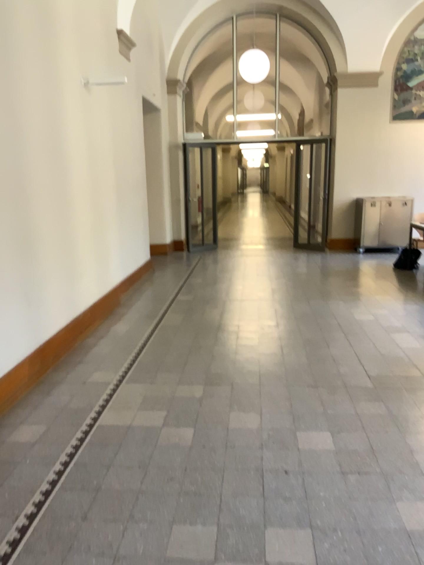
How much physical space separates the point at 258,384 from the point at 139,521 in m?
1.54

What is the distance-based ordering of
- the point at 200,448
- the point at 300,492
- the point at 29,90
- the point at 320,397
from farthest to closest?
the point at 29,90 > the point at 320,397 > the point at 200,448 > the point at 300,492

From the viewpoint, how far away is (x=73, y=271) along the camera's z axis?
173 inches

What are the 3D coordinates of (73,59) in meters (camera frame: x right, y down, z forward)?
(-1.29, -2.02, 4.42)

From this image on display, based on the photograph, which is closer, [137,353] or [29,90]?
[29,90]

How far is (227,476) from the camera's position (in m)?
2.39

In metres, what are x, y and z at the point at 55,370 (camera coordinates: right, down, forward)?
(-1.25, 0.76, 3.79)

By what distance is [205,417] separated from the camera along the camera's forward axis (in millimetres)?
2988

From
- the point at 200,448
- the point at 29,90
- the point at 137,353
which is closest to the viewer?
the point at 200,448

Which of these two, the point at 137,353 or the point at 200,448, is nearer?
the point at 200,448

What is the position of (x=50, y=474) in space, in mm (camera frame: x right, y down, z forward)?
(-824, 1019, 2434)

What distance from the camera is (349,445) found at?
2.63 m

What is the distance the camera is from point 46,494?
228 centimetres

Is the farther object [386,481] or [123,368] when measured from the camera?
[123,368]

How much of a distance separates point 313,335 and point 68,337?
2.25 metres

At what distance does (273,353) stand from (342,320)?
1.17 meters

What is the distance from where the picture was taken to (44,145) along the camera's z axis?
12.2ft

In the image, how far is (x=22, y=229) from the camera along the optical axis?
11.1 feet

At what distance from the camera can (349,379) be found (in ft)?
11.4

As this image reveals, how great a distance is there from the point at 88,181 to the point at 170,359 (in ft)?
6.72

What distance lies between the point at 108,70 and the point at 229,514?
4.43 m

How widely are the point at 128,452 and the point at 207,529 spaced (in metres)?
0.75

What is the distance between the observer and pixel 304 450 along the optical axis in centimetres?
260
